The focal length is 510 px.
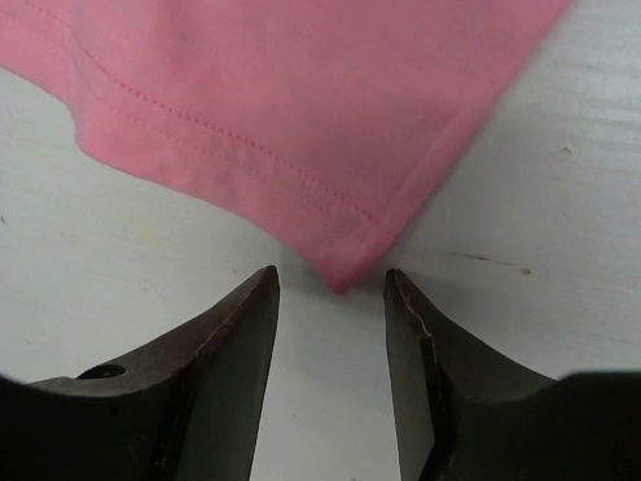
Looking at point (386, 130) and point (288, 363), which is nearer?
point (386, 130)

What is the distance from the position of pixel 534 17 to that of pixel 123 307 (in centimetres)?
16.9

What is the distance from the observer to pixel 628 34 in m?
0.096

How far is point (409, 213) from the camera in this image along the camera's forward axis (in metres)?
0.134

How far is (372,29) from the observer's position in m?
0.113

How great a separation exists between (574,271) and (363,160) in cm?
6.1

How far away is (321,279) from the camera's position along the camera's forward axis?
157mm

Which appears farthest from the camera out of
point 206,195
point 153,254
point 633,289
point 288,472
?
point 288,472

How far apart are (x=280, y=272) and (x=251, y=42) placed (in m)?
0.070

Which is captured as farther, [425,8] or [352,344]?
[352,344]

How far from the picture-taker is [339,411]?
0.186m

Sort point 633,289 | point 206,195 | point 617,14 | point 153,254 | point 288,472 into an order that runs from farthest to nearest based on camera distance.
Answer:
1. point 288,472
2. point 153,254
3. point 206,195
4. point 633,289
5. point 617,14

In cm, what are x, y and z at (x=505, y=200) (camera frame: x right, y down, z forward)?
(4.6, -1.0, 12.3)

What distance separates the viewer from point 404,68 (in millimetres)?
115

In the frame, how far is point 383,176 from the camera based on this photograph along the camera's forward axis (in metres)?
0.131

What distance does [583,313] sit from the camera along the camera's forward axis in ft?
0.431

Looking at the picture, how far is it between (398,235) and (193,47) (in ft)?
0.238

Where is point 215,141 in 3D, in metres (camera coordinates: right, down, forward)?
(-0.029, -0.028, 0.143)

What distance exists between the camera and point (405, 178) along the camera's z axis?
0.422 feet

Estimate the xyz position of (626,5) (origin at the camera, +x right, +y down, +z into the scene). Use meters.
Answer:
(0.060, -0.046, 0.094)

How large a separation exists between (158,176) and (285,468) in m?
0.136

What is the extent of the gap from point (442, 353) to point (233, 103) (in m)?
0.086

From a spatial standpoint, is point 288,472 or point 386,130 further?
point 288,472
